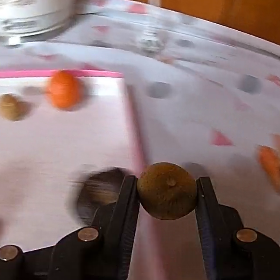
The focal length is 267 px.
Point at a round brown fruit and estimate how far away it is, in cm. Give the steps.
Pixel: (167, 191)
Edges: (138, 191), (197, 191)
Span in pixels = 197 - 138 = 59 px
Real span ~ 2.4 cm
Distance from the camera = focal length * real span / span in pixels = 267 * 2.4 / 59 = 10.9 cm
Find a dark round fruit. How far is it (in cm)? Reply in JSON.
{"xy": [101, 189], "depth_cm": 17.2}
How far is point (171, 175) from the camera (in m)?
0.107
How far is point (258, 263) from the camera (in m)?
0.062
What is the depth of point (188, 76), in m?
0.330
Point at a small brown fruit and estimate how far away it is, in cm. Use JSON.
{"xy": [10, 107], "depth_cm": 22.1}
